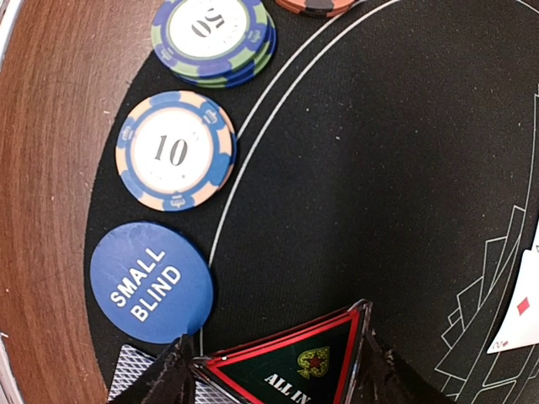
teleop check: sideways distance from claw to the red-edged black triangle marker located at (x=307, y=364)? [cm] 1.1cm right.
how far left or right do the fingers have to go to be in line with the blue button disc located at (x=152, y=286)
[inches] 1.8in left.
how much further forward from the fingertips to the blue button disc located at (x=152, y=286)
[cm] Approx. 1.0cm.
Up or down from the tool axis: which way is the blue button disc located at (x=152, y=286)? Up.
